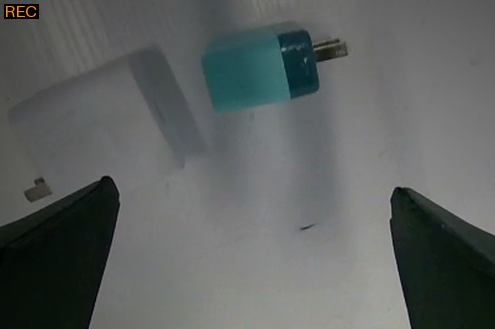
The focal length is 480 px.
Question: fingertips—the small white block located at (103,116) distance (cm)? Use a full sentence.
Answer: Distance from the claw tips to the small white block located at (103,116) is estimated at 8.6cm.

